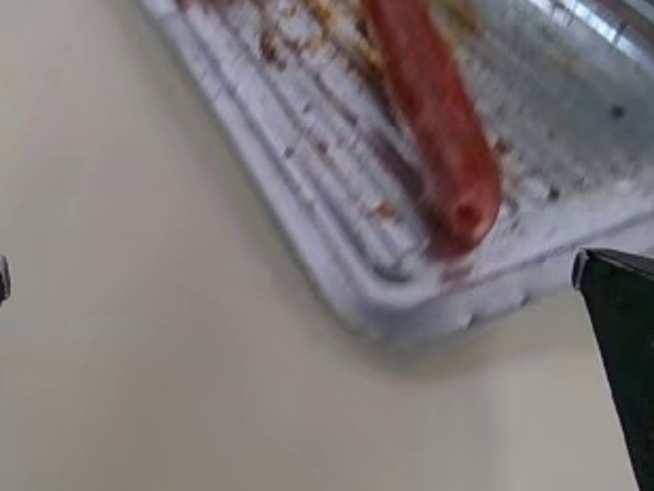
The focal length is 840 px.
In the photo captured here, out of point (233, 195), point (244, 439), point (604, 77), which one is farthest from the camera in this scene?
point (604, 77)

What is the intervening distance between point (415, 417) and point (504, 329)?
0.106ft

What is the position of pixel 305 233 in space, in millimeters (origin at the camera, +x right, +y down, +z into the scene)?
(-5, -3, 187)

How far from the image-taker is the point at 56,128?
0.201 meters

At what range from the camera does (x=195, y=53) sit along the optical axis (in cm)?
22.2

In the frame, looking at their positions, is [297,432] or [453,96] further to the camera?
[453,96]

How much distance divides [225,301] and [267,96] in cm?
6.9

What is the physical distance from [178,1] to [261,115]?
2.03 inches

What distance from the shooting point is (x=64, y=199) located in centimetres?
18.5

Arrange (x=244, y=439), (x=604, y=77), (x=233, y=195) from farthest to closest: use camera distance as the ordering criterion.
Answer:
(x=604, y=77), (x=233, y=195), (x=244, y=439)

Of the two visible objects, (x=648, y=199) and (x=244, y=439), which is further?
(x=648, y=199)

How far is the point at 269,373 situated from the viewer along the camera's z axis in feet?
0.534

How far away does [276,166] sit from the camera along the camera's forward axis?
201 mm

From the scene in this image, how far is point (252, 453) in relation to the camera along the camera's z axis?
5.90 inches

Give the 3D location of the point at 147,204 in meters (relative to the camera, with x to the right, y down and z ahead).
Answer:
(-0.041, -0.009, 0.188)

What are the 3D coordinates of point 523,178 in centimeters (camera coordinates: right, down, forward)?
(4.8, -1.6, 21.1)

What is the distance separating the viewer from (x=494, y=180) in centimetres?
18.7

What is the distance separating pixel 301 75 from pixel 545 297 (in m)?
0.090

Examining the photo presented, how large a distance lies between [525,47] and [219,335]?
0.467 ft

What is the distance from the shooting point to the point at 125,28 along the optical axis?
0.235m

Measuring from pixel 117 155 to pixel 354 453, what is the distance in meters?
0.093

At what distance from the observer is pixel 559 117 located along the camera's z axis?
23.2 centimetres

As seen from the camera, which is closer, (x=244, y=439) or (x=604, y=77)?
(x=244, y=439)
